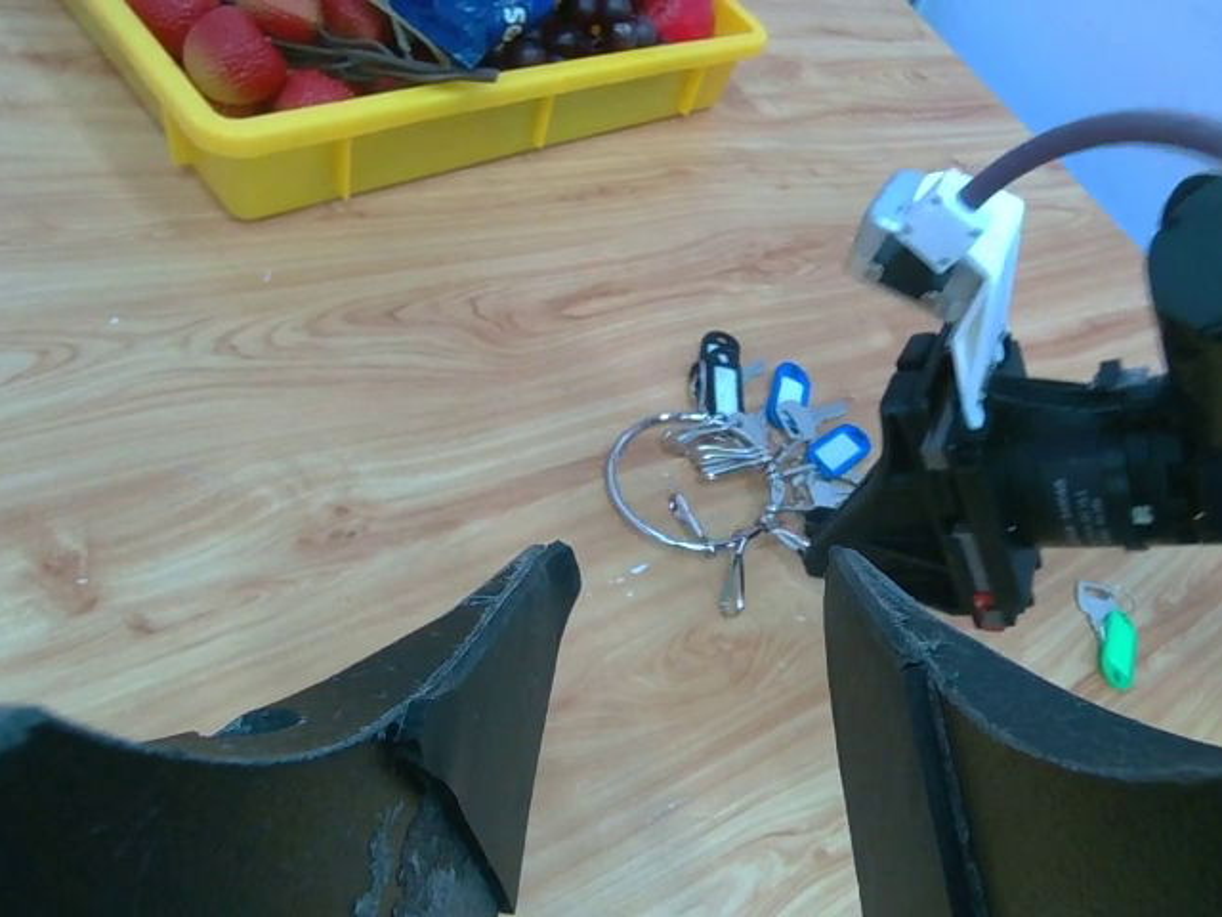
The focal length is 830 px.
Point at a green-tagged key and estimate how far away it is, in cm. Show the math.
Location: (1096, 597)
Endpoints: (1095, 583), (1131, 686)
Size in pixels = √((1131 - 1095)² + (686 - 583)²) = 109 px
True size ≈ 5.9 cm
Distance from the camera = focal length × true size / size in pixels = 830 × 5.9 / 109 = 44.9 cm
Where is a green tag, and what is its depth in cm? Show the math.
Location: (1119, 650)
Endpoints: (1118, 610), (1118, 690)
Size in pixels = 690 - 610 = 80 px
True size ≈ 4.4 cm
Distance from the camera = focal length × true size / size in pixels = 830 × 4.4 / 80 = 45.7 cm
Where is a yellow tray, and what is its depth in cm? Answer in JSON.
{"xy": [287, 161], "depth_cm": 37.2}
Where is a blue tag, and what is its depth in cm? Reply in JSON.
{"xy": [837, 449], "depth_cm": 44.3}
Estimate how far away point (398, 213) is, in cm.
43.0
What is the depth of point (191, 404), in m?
0.334
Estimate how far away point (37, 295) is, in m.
0.336
